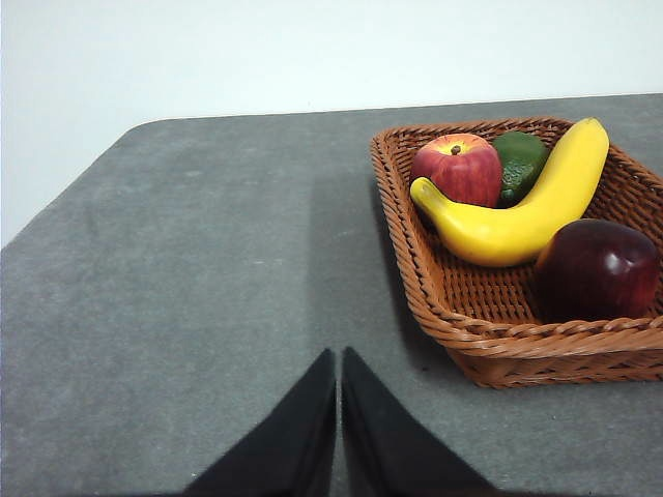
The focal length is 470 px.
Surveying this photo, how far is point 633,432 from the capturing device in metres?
0.231

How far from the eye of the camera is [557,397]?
0.251m

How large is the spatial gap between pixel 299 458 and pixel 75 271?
0.354 m

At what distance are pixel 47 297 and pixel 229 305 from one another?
13.5 cm

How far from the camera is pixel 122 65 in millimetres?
652

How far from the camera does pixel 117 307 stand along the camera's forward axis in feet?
1.078

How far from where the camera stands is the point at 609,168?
369 mm

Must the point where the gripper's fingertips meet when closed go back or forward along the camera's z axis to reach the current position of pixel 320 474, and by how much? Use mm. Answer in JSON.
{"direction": "back", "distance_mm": 28}

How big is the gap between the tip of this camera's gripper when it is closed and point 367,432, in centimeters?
4.1

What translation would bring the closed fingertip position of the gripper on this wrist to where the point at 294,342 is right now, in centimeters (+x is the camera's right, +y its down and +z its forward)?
(-2.9, 2.8, 16.9)

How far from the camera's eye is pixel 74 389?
0.267 meters

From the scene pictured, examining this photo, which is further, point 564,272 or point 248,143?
point 248,143

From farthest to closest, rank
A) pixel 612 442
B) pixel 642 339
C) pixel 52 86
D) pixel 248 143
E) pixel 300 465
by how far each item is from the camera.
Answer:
pixel 52 86 → pixel 248 143 → pixel 612 442 → pixel 642 339 → pixel 300 465

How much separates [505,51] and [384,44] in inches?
6.83

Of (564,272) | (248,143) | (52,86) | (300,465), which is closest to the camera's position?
(300,465)

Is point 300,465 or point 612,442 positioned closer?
point 300,465

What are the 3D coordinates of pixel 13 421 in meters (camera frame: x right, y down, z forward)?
(-0.173, 0.092, 0.250)

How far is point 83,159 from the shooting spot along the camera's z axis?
719 mm

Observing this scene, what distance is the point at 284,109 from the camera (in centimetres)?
69.7

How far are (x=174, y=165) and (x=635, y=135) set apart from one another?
1.804ft

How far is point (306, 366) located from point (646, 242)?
19.6cm

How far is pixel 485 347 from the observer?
0.674 feet

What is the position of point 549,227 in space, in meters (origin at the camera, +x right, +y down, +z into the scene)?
(0.138, -0.014, 0.311)

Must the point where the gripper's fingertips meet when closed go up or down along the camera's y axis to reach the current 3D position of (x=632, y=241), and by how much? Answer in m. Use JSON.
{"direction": "up", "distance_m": 0.033}

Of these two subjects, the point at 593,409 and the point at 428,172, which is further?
the point at 428,172

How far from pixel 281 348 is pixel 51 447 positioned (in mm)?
127

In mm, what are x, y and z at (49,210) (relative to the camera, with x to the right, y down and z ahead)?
(-279, -37, 456)
